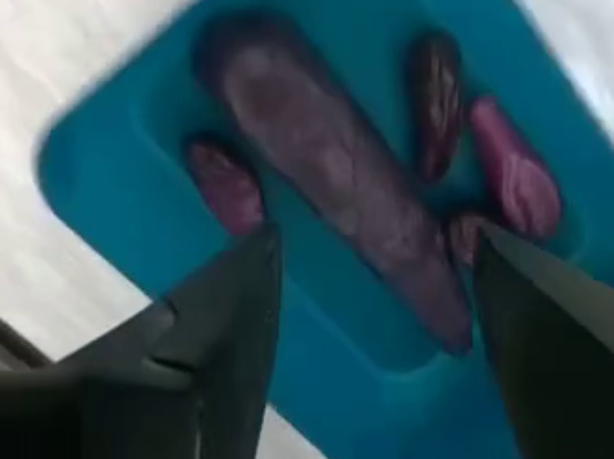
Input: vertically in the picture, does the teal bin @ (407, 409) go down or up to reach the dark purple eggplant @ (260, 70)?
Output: up
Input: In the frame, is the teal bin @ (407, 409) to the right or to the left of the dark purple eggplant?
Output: right
